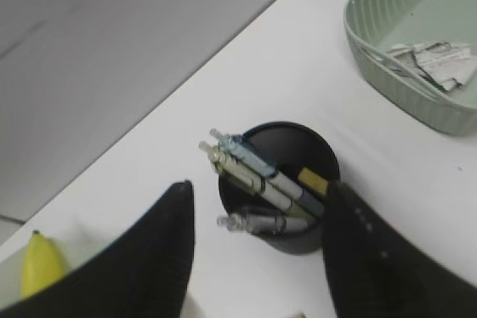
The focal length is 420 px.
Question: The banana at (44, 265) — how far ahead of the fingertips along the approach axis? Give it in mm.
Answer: 160 mm.

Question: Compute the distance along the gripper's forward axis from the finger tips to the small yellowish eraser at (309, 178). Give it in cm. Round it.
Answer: 18 cm.

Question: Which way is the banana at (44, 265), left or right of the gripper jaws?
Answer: Left.

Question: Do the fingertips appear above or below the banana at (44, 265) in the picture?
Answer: Above.

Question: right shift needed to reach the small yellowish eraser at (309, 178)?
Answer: Yes.

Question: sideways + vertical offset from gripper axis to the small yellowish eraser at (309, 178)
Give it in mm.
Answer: Right by 44 mm, down by 97 mm.

